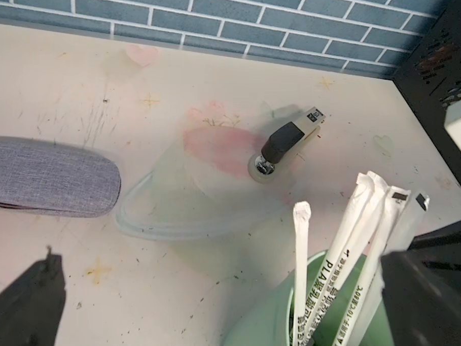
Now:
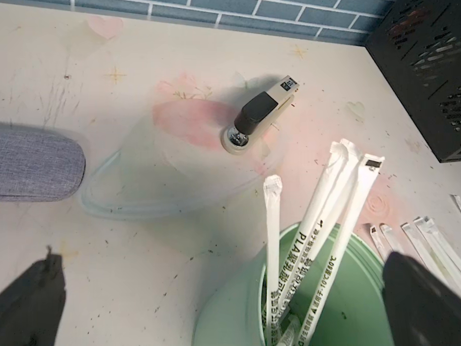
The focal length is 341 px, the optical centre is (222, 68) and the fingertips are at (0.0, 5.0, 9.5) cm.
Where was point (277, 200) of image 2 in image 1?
[306, 226]
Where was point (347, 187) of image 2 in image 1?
[373, 218]
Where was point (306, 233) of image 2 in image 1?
[332, 261]
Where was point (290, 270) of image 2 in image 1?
[316, 297]
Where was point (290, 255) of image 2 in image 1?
[317, 282]
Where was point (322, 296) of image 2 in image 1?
[349, 326]
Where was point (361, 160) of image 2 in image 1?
[387, 192]
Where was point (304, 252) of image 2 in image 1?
[330, 280]
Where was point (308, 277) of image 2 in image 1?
[334, 306]
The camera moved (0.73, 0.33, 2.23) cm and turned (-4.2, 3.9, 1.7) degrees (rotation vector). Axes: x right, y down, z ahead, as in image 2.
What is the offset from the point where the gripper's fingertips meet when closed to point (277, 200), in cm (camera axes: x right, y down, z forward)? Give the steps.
Same point in image 1: (306, 226)
Lens distortion: small
With the camera's turn undone = (306, 226) rotated by (4.2, -3.9, -1.7) degrees = (284, 192)
Parallax in y = 192 - 200 = -8 px, too small to triangulate
Depth by eye ≈ 18.8 cm
Right of the camera ≈ 3.1 cm
Down from the camera ≈ 6.8 cm
From the fingertips = (right, down, depth) - fingertips = (3.1, 6.8, 18.8) - (0.0, 5.0, 9.5) = (3.1, 1.8, 9.3) cm
Is that point where the fingertips would close? no
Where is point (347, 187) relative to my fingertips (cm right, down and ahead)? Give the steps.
Same point in image 1: (373, 218)
Lens distortion: small
With the camera's turn undone = (373, 218) rotated by (4.2, -3.9, -1.7) degrees = (346, 182)
Parallax in y = 182 - 187 = -5 px, too small to triangulate
Depth by eye ≈ 22.0 cm
Right of the camera ≈ 8.1 cm
Down from the camera ≈ 7.1 cm
From the fingertips = (right, down, depth) - fingertips = (8.1, 7.1, 22.0) - (0.0, 5.0, 9.5) = (8.1, 2.1, 12.5) cm
Is that point where the fingertips would close? no
